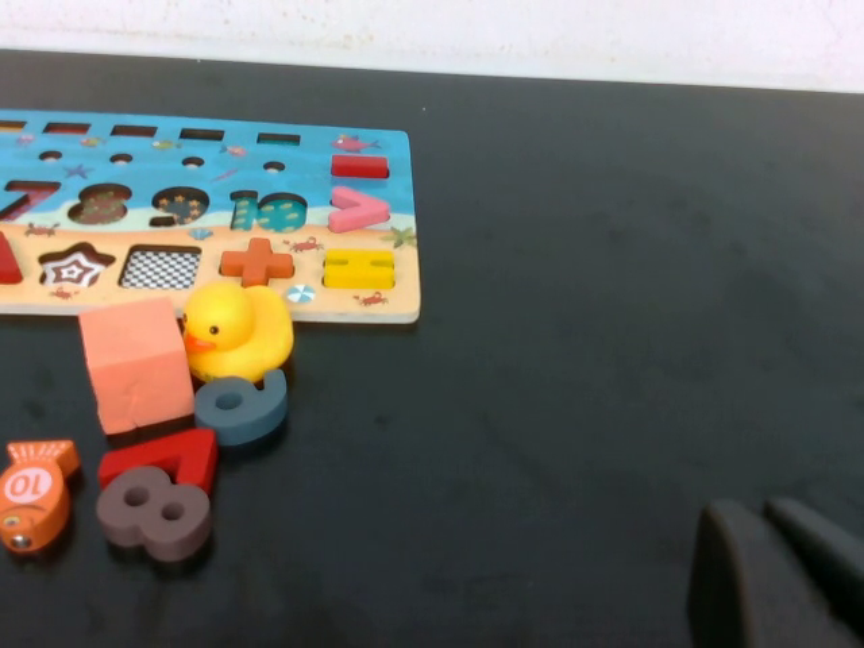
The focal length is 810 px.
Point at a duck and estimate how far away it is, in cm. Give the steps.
Pixel: (236, 332)
Endpoints: (184, 332), (292, 332)
Apparent size = 292 − 184 = 108 px
True size ≈ 4.1 cm
Depth = focal length × true size / apparent size = 810 × 4.1 / 108 = 30.7 cm
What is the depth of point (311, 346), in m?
0.330
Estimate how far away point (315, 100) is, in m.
0.484
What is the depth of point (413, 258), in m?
0.371
